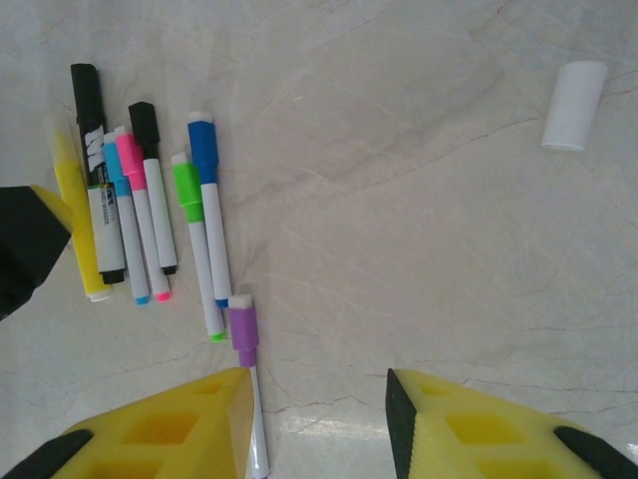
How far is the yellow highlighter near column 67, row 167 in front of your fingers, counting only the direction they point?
197 mm

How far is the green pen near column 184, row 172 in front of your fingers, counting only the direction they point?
154 mm

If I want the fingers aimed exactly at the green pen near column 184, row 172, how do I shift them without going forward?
78 mm left, 8 mm up

